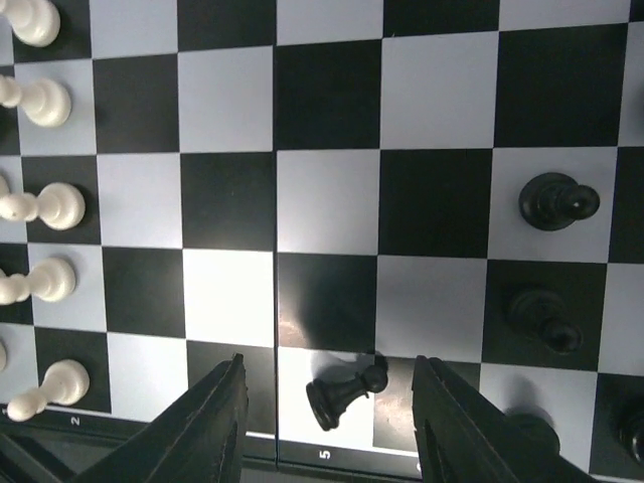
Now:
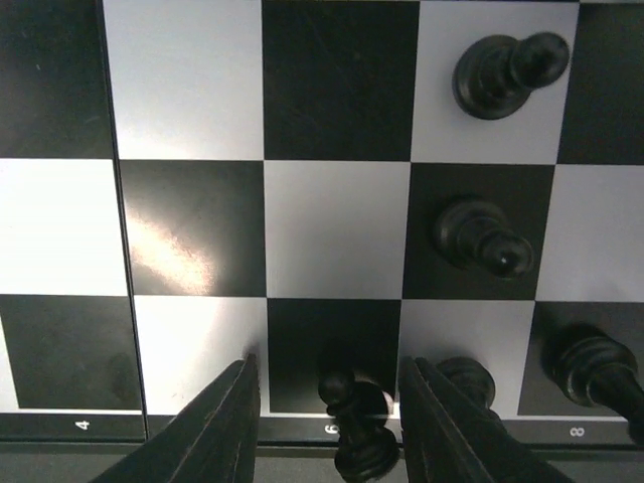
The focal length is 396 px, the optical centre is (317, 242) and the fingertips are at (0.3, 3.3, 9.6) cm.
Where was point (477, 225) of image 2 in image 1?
[541, 310]
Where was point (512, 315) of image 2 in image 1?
[578, 383]
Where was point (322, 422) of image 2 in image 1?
[415, 459]
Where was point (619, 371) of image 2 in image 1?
out of view
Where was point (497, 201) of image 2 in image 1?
[559, 290]
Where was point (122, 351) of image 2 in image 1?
[265, 389]
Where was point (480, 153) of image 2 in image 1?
[543, 253]
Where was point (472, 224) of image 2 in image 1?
[537, 308]
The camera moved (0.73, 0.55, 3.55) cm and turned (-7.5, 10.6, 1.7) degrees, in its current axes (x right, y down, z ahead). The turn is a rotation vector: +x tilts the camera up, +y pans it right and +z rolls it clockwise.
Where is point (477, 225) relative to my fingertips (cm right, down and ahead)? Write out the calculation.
Same point in image 1: (541, 310)
Lens distortion: small, but the parallax is too slight for a reliable depth
Estimated depth: about 7.9 cm
Right of the camera = (x - centre x) * depth / focal length = (477 - 317) * 7.9 / 396 = 3.2 cm
Down from the camera = (y - centre y) * depth / focal length = (225 - 242) * 7.9 / 396 = -0.3 cm
From the fingertips = (right, down, depth) - fingertips = (3.2, -0.3, 7.9) - (0.3, 3.3, 9.6) = (2.9, -3.6, -1.7) cm
Would the fingertips close on that exact spot? no
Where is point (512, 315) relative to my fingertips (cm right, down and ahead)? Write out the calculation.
Same point in image 1: (578, 383)
Lens distortion: small
Without the rotation = (578, 383) rotated by (7.5, -10.6, -1.7) degrees = (480, 311)
Shift in x = 480 - 512 = -32 px
Pixels from centre = 480 - 317 = 163 px
Depth = (focal length * move right - pixels from centre * move ahead) / shift = (396 * 0.73 - 163 * 3.55) / (-32) = (289.08 - 578.65) / (-32) = -289.57 / (-32) = 9.0 cm
Right of the camera = (x - centre x) * depth / focal length = (512 - 317) * 9.0 / 396 = 4.4 cm
Down from the camera = (y - centre y) * depth / focal length = (315 - 242) * 9.0 / 396 = 1.7 cm
From the fingertips = (right, down, depth) - fingertips = (4.4, 1.7, 9.0) - (0.3, 3.3, 9.6) = (4.1, -1.6, -0.6) cm
Would the fingertips close on that exact spot? maybe
